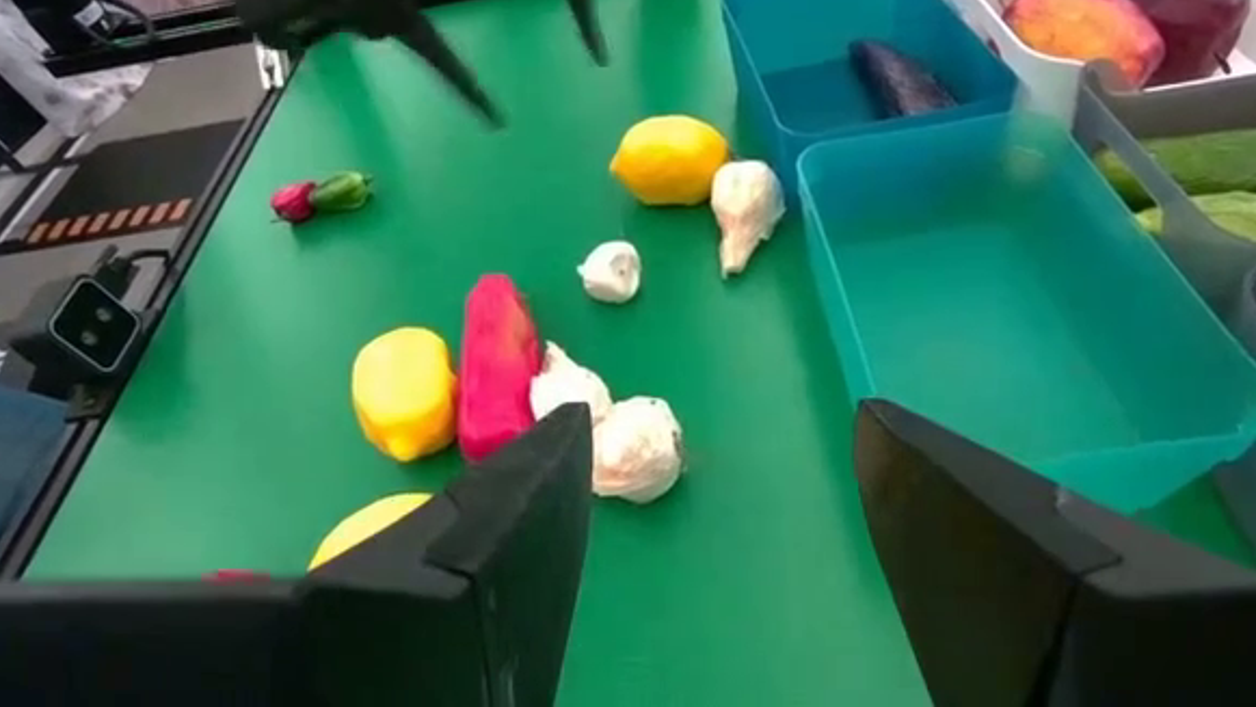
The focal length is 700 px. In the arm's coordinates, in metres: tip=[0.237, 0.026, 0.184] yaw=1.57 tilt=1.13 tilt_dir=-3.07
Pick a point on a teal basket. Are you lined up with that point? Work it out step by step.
Teal basket: pixel (1170, 362)
Going straight down, the gripper lands: below the picture
Gap right in the picture ≈ 0.173 m
Gap up in the picture ≈ 0.114 m
Picture right, in the arm's axes = (cos(yaw), sin(yaw)) = (cos(1.57), sin(1.57)) = (0.001, 1.000)
Picture up, in the arm's axes = (-sin(yaw), cos(yaw)) = (-1.000, 0.001)
Move = gap right × picture right + gap up × picture up = 0.173 × (0.001, 1.000) + 0.114 × (-1.000, 0.001) = (-0.114, 0.173) m
New position = tip + move = (0.237, 0.026) + (-0.114, 0.173) = (0.123, 0.199) m
Length of the move = √((-0.114)² + 0.173²) = 0.207 m
Lined up (within 0.02 m)? 0.207 ≥ 0.02, so no
